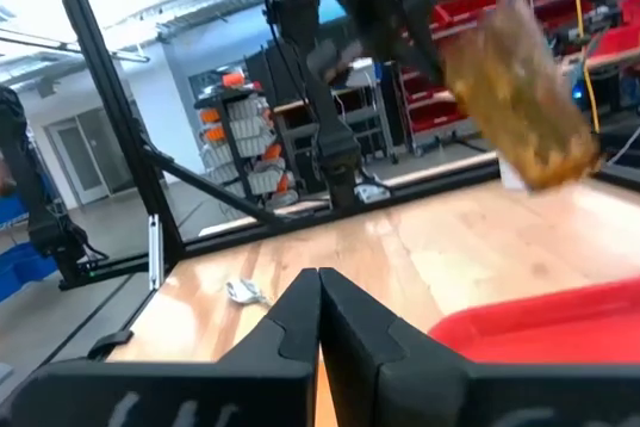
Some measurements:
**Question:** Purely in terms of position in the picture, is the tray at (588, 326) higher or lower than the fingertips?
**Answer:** Lower

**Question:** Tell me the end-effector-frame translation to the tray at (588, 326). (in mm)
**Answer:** Right 245 mm, down 140 mm and forward 167 mm

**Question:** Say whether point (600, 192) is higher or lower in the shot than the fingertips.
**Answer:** Higher

